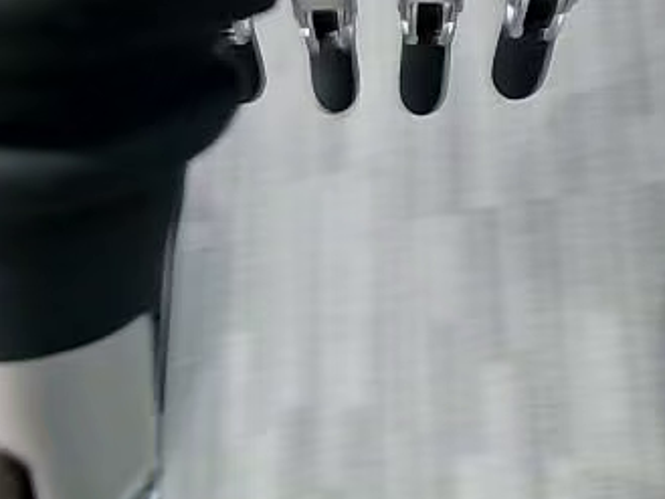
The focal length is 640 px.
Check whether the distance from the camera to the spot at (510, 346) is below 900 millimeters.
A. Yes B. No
A

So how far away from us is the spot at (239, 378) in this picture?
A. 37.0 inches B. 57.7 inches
A

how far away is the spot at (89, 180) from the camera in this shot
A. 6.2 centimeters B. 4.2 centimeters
A

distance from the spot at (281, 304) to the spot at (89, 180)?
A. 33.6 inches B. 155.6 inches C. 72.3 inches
A

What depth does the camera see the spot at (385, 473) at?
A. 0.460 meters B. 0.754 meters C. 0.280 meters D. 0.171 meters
B

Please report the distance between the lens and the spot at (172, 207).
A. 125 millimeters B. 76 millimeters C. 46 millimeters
B

